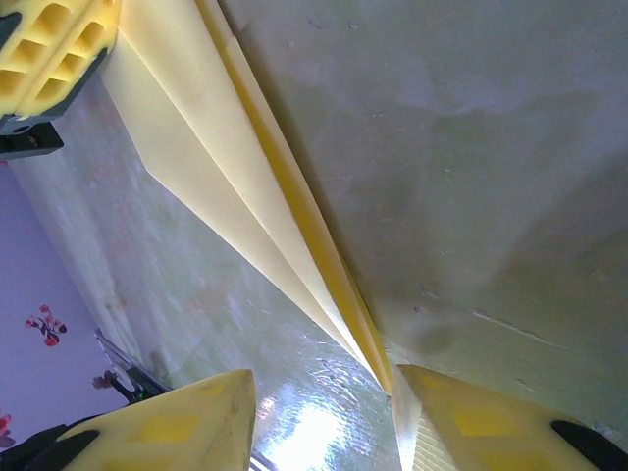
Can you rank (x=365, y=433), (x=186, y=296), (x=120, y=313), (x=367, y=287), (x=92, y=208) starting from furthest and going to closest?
(x=120, y=313)
(x=92, y=208)
(x=186, y=296)
(x=365, y=433)
(x=367, y=287)

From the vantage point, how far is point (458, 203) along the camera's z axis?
0.070m

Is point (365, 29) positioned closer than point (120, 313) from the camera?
Yes

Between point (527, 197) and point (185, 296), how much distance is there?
7.34 inches

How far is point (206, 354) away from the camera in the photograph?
229mm

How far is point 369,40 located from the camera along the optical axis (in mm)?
69

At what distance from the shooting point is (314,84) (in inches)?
3.22

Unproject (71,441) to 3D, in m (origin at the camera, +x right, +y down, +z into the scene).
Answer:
(-0.040, 0.033, 0.062)

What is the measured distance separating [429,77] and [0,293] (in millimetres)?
736

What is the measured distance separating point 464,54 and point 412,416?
0.217 feet

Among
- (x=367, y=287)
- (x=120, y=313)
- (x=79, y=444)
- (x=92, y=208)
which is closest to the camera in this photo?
(x=79, y=444)

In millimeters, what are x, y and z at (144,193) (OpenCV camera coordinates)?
(-84, -21, 186)

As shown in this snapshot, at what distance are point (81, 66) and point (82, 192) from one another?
175mm

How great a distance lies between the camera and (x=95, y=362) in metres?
0.666

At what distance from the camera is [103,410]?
67.4 cm

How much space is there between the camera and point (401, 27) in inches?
2.50

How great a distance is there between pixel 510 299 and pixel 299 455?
0.522 feet

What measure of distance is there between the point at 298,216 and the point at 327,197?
13 millimetres

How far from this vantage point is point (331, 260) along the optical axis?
102mm

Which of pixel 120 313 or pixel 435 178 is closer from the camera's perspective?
pixel 435 178

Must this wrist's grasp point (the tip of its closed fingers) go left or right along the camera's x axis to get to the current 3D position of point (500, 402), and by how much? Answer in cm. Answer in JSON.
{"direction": "right", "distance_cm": 3.3}

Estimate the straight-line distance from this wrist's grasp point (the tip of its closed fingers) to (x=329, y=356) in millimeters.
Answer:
34

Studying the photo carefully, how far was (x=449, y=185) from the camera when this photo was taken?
2.74 inches

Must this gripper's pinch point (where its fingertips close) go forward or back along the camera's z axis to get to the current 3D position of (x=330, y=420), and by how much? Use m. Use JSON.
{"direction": "forward", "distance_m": 0.055}

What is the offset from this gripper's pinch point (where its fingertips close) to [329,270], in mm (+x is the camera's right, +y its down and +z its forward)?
(2, -27, 11)

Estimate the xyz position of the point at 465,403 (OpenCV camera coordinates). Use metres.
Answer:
(0.028, 0.031, 0.071)
